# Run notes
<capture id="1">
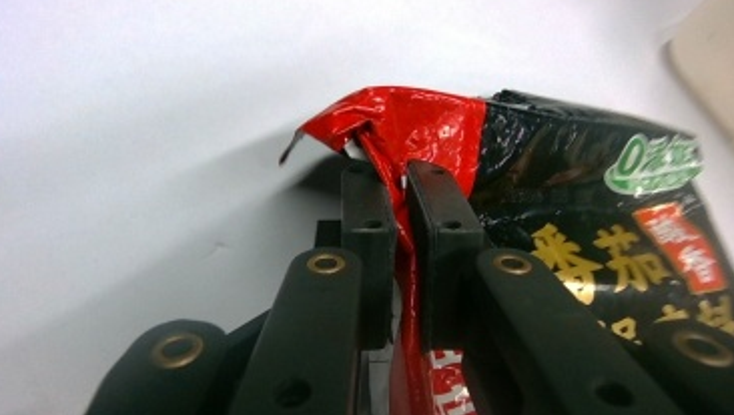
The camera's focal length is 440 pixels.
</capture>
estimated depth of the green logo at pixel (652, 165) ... 14 centimetres
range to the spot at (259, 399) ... 5 centimetres
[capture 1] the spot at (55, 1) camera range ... 13 centimetres
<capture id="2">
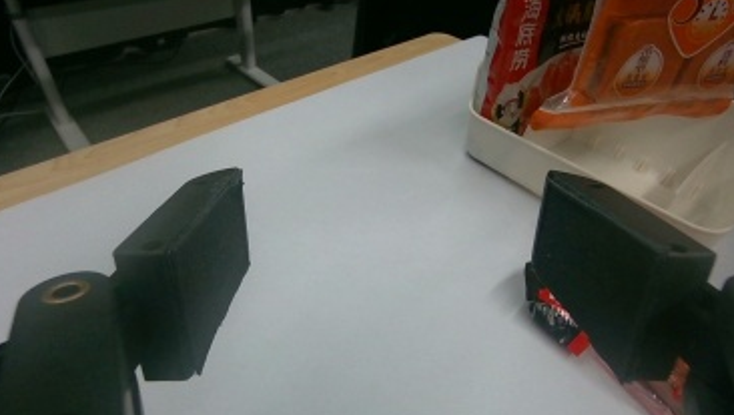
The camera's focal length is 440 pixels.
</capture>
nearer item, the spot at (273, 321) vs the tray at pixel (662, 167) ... the spot at (273, 321)
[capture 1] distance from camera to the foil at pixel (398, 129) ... 11 centimetres
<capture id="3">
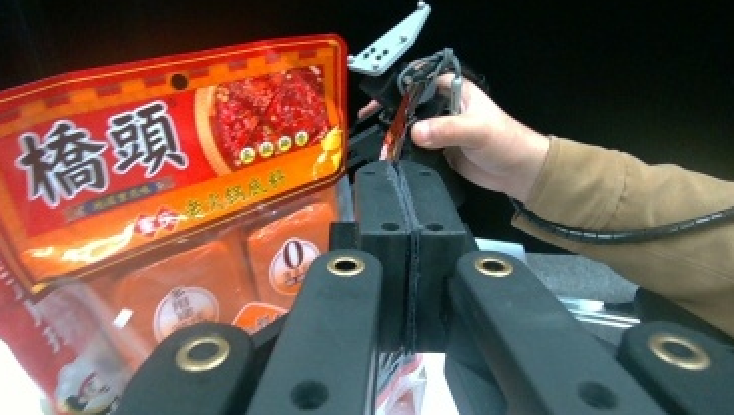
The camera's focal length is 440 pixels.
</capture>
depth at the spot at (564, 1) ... 82 centimetres
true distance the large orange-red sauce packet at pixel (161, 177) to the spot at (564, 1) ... 86 centimetres
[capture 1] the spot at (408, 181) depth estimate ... 10 centimetres
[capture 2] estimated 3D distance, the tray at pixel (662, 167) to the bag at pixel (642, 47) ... 16 centimetres
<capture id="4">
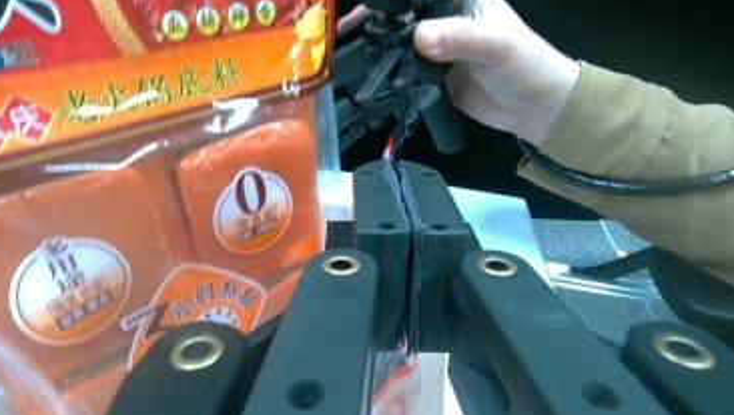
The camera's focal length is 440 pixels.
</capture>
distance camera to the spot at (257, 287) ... 19 centimetres
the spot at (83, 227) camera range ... 14 centimetres
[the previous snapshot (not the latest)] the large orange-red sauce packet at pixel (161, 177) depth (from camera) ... 21 centimetres
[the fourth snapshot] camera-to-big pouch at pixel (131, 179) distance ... 15 centimetres
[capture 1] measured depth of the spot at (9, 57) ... 12 centimetres
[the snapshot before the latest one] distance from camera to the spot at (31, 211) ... 18 centimetres
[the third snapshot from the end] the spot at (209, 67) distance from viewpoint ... 199 centimetres
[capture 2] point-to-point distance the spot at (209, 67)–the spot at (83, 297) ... 214 centimetres
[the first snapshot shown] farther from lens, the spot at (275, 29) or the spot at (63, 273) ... the spot at (275, 29)
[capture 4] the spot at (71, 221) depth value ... 14 centimetres
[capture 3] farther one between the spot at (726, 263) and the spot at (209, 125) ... the spot at (726, 263)
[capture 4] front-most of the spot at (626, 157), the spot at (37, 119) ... the spot at (37, 119)
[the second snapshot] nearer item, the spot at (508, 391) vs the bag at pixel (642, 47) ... the spot at (508, 391)
